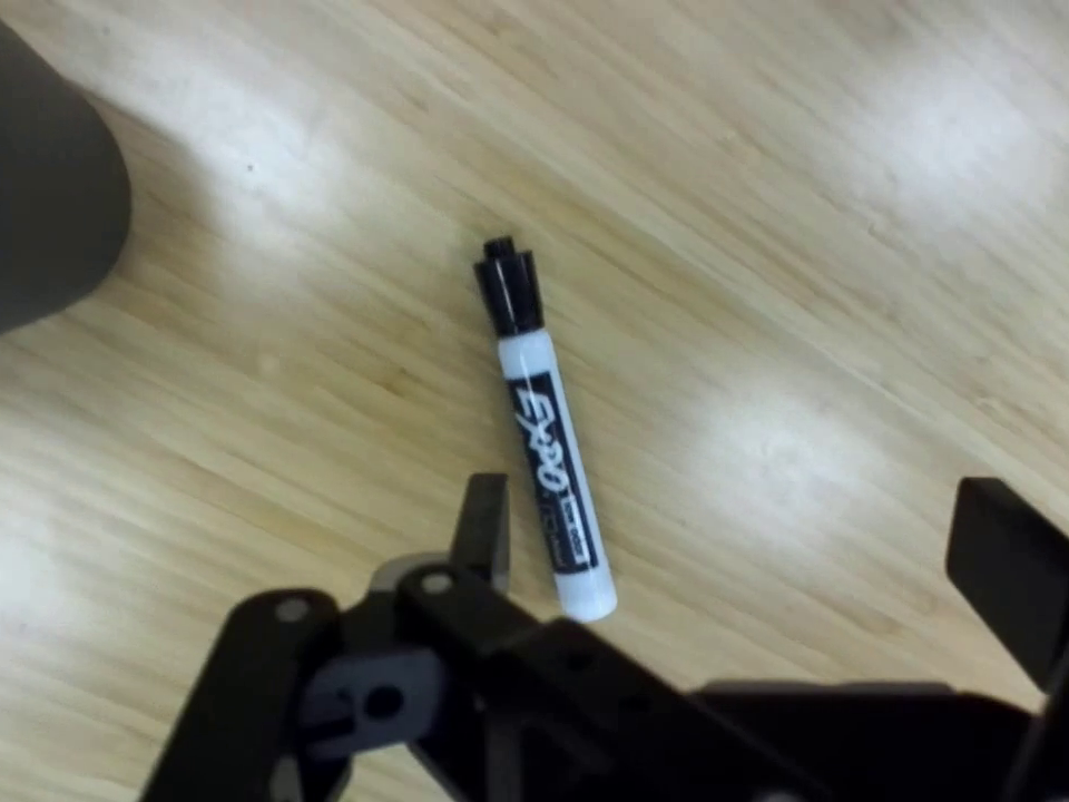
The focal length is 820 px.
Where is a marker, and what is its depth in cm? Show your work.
Location: (552, 457)
Endpoints: (498, 238), (594, 620)
Span in the image = sqrt((594 - 498)^2 + (620 - 238)^2) = 394 px
Physical span: about 12.0 cm
Distance = focal length * physical span / span in the image = 820 * 12.0 / 394 = 25.0 cm
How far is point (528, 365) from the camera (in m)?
0.238
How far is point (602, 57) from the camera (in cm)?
24.4
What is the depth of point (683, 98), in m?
0.252
